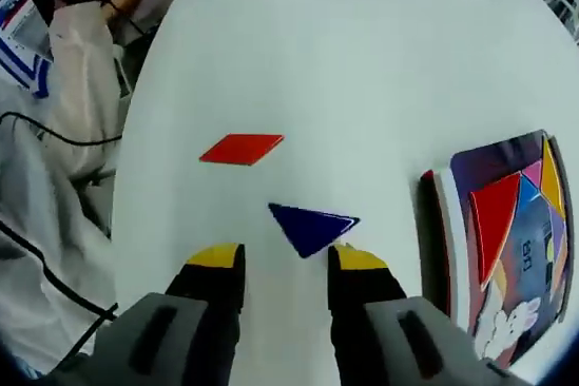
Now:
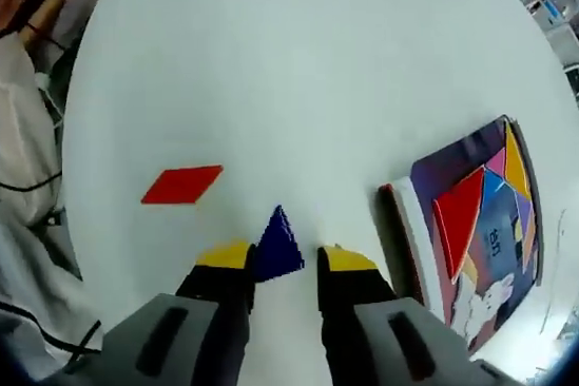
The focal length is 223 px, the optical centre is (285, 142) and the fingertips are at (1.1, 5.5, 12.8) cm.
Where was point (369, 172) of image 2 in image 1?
[413, 159]
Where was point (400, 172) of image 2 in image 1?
[442, 161]
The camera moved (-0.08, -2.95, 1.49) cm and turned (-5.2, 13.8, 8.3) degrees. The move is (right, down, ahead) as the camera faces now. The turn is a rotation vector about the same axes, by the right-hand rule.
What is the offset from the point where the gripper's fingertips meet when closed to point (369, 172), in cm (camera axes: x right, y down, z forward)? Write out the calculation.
Same point in image 1: (413, 159)
Lens distortion: large, but it mostly cancels out here
With the camera's turn undone = (413, 159) rotated by (5.2, -13.8, -8.3) degrees = (349, 125)
Disparity in y = 125 - 172 = -47 px
Pixels from centre = 125 - 142 = -17 px
Depth = (focal length * move down - pixels from centre * move ahead) / disparity = (223 * (-2.95) - (-17) * 1.49) / (-47) = (-657.85 - (-25.33)) / (-47) = -632.52 / (-47) = 13.5 cm
Right of the camera ~ 5.4 cm
Down from the camera ~ 1.9 cm
Offset = (right, down, depth) - fingertips = (5.4, 1.9, 13.5) - (1.1, 5.5, 12.8) = (4.3, -3.6, 0.7) cm
Between the fingers? no
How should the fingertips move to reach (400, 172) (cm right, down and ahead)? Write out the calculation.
Same point in image 1: (442, 161)
Lens distortion: large, but it mostly cancels out here
With the camera's turn undone = (442, 161) rotated by (5.2, -13.8, -8.3) degrees = (372, 123)
Disparity in y = 123 - 172 = -49 px
Pixels from centre = 123 - 142 = -19 px
Depth = (focal length * move down - pixels from centre * move ahead) / disparity = (223 * (-2.95) - (-19) * 1.49) / (-49) = (-657.85 - (-28.31)) / (-49) = -629.54 / (-49) = 12.8 cm
Right of the camera ~ 7.3 cm
Down from the camera ~ 1.9 cm
Offset = (right, down, depth) - fingertips = (7.3, 1.9, 12.8) - (1.1, 5.5, 12.8) = (6.2, -3.6, 0.0) cm
Between the fingers? no
